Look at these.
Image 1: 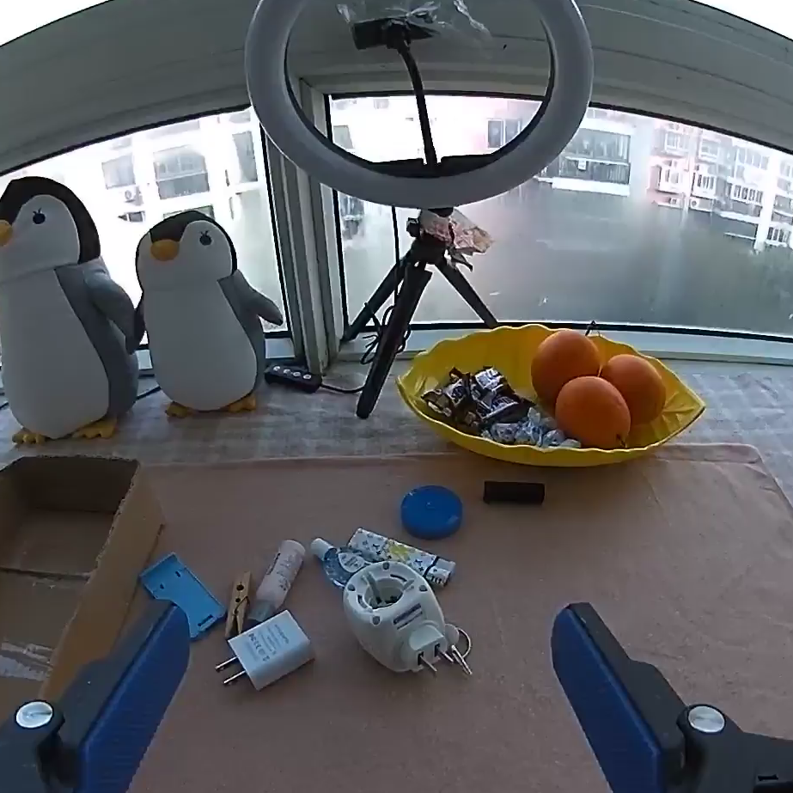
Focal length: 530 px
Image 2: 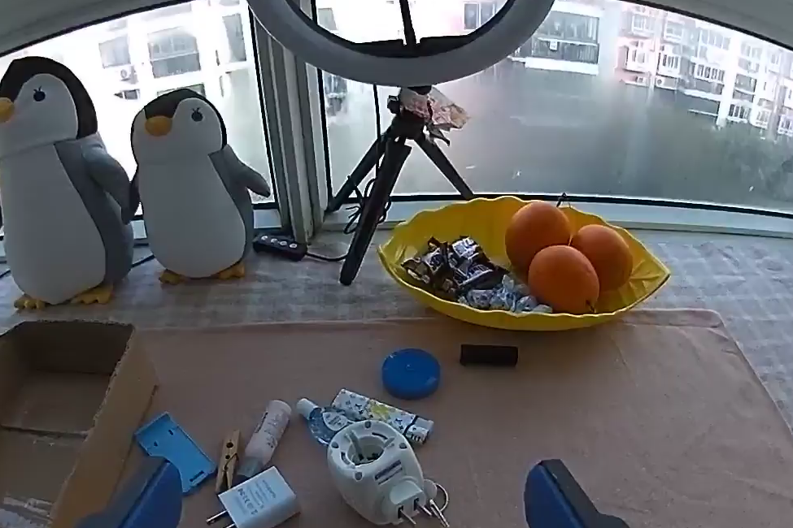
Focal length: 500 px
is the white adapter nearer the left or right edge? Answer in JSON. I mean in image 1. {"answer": "left"}
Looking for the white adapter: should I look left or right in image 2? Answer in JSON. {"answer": "left"}
